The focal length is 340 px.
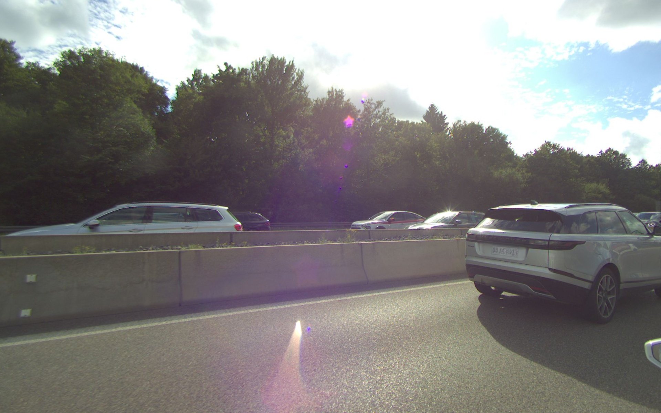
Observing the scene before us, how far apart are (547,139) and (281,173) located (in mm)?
57590

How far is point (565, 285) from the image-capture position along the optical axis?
13.6 feet

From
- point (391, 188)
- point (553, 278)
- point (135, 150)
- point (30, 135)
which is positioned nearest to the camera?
point (553, 278)

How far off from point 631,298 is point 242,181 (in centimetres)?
3607

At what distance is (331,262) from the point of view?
675cm

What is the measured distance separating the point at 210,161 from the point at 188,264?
2810 centimetres

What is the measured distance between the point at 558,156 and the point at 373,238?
7030cm

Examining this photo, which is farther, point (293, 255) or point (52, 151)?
point (52, 151)

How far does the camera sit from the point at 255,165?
36.0 meters

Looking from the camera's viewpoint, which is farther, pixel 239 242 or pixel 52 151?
pixel 52 151

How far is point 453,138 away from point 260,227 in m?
50.1

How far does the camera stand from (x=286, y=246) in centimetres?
630

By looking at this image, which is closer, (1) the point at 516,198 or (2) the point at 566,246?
(2) the point at 566,246

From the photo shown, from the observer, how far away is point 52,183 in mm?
26514

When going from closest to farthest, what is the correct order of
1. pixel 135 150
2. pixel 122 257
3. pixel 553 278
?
pixel 553 278, pixel 122 257, pixel 135 150

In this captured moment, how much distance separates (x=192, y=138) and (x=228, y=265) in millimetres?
30739

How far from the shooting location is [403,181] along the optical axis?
43940 mm

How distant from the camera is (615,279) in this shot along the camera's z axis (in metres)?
5.08

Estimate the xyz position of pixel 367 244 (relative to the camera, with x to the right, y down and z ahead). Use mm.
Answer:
(736, 723, 7238)

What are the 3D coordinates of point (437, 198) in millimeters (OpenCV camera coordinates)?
(15295, -1454, 49616)

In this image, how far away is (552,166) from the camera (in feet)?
205

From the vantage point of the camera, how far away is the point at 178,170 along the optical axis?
31243mm

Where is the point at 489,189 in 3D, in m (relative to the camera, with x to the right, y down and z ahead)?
(25.42, -3.07, 55.01)
